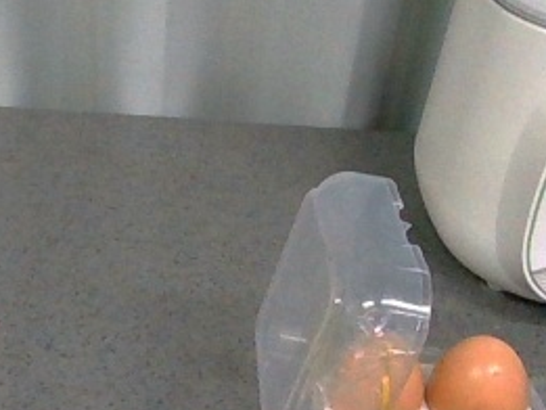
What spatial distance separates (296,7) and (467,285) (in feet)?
0.887

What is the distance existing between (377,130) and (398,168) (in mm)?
69

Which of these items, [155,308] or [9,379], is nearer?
[9,379]

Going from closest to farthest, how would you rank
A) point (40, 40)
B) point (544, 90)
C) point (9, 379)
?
1. point (9, 379)
2. point (544, 90)
3. point (40, 40)

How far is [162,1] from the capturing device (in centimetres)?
65.9

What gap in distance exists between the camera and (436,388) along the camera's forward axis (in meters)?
0.374

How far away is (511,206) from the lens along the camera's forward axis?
18.67 inches

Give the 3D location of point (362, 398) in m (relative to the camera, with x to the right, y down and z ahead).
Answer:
(0.030, 0.066, 0.287)

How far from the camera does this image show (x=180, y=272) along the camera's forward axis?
1.646 ft

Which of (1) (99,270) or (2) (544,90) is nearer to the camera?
(2) (544,90)

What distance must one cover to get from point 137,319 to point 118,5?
30.1 cm

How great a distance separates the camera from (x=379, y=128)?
736mm

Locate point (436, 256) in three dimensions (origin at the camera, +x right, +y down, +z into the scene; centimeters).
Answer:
(10.4, 3.4, 55.9)

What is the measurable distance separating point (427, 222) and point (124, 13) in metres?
0.284

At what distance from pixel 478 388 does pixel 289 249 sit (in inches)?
4.04

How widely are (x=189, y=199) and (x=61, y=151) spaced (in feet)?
0.387

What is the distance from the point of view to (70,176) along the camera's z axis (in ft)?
1.945

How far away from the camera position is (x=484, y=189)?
49.3 centimetres

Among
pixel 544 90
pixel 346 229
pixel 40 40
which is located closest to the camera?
pixel 346 229

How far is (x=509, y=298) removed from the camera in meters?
0.526

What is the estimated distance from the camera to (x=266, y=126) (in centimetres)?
71.7

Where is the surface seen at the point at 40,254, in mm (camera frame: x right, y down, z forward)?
(-142, 30, 499)
